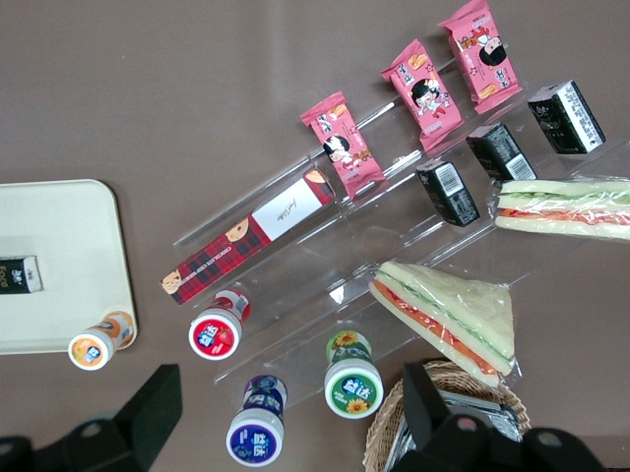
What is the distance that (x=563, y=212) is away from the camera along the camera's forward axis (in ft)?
1.138

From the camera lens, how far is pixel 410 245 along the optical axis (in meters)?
0.555

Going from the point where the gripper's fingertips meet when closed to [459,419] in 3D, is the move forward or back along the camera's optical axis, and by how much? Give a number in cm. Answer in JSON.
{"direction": "back", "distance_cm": 5.7}

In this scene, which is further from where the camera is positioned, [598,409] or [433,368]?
[598,409]

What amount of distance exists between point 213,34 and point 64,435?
27.00 inches

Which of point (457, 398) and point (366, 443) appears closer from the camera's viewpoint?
point (457, 398)

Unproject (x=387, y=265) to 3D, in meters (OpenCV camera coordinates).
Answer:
(0.070, 0.029, 0.389)

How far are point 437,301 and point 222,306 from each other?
9.26 inches

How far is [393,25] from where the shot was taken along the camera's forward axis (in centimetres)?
49.8

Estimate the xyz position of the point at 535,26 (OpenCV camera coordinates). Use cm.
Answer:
(28.7, -27.9, 49.7)

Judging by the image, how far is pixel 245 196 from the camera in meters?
0.547

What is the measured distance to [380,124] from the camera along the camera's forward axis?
20.58 inches

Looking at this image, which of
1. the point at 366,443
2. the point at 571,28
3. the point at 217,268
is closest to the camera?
the point at 217,268

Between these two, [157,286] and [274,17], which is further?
[157,286]

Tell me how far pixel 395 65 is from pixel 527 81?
0.199 meters

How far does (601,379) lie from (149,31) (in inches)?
33.55

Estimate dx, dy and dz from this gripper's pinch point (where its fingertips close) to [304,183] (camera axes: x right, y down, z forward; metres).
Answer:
(-0.007, -0.114, 0.277)

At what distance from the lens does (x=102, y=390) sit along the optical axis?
61.8 centimetres

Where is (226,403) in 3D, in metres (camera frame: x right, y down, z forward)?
(-0.152, 0.275, 0.620)

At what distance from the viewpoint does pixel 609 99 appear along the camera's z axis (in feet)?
1.688

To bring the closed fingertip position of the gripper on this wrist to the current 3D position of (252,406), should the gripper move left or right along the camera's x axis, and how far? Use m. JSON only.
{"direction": "left", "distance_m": 0.058}

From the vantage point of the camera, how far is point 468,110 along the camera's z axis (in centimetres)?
50.6

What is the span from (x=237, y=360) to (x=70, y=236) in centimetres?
31.5

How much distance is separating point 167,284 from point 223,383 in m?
0.136

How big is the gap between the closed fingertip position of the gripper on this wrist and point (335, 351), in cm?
25.4

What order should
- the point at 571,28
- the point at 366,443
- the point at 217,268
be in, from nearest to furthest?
the point at 217,268, the point at 571,28, the point at 366,443

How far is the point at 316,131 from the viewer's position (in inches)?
18.26
